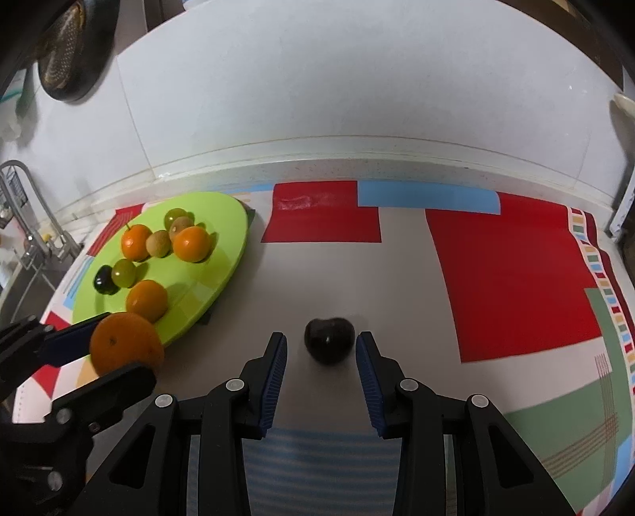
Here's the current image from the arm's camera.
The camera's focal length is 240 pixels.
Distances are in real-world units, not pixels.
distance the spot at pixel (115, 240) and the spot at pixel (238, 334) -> 23.2 centimetres
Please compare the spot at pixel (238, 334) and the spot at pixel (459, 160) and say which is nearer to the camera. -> the spot at pixel (238, 334)
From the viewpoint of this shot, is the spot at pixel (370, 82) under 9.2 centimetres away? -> no
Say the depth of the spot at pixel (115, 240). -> 22.7 centimetres
